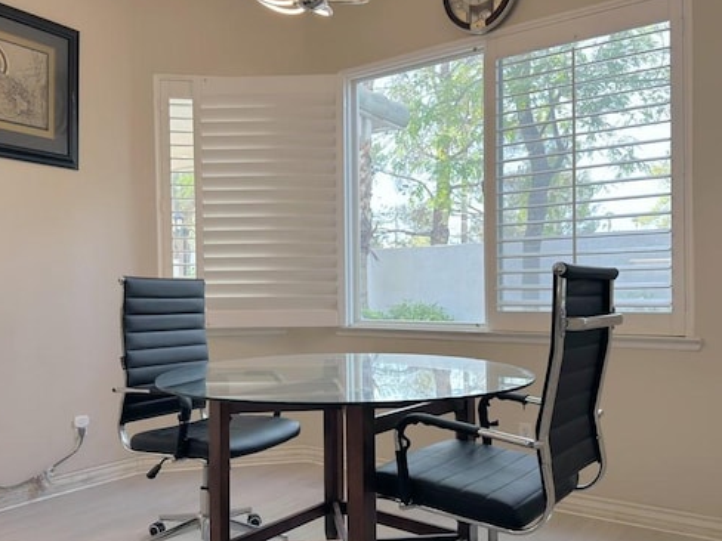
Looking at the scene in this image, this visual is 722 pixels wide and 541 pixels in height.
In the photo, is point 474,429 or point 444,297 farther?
point 444,297

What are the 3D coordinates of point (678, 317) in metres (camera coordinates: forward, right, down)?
(2.61, 1.30, 0.19)

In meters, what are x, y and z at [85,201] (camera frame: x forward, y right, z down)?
(3.30, -1.48, -0.37)

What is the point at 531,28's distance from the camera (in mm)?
3004

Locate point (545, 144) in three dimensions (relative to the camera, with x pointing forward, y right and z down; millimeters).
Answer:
(2957, 850, -584)

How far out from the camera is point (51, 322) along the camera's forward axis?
3140mm

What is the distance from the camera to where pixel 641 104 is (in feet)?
8.91

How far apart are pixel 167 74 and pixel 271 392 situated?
8.10ft

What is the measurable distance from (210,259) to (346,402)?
2.14 meters

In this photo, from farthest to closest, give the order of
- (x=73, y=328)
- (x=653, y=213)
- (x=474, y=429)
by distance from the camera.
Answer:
(x=73, y=328), (x=653, y=213), (x=474, y=429)

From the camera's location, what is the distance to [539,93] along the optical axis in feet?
9.79

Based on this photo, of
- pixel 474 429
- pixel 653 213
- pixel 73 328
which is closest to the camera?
pixel 474 429

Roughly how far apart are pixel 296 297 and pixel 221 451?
1659 mm

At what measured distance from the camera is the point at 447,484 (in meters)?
1.64

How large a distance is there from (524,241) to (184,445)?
5.88ft

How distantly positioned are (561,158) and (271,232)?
5.31 ft

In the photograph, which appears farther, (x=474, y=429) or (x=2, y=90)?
(x=2, y=90)

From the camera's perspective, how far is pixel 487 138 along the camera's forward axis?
314 cm

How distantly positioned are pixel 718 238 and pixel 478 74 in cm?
138

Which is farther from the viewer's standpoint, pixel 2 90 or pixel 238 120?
pixel 238 120

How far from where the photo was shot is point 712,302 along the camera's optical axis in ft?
8.35

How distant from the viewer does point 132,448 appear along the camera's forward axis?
233cm

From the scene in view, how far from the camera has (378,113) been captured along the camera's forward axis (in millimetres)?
3611
